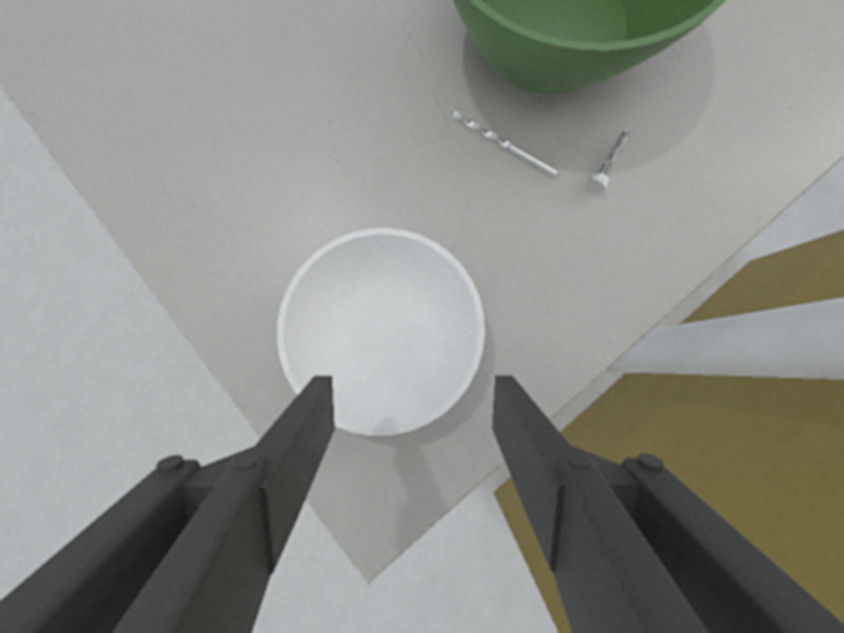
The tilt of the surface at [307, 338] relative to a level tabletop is 51°.
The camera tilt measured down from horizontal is 82°.
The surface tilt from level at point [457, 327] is 48°.
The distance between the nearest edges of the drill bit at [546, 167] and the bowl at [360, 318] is 8.3 cm.
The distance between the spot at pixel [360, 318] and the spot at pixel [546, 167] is 13.9 cm.
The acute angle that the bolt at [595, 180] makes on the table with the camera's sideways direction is 59°.
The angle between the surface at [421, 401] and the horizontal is 53°.
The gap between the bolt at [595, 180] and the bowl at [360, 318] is 9.4 cm.
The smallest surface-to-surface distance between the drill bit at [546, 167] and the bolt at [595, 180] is 1.6 cm.
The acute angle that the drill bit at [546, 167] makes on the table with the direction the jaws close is 34°.
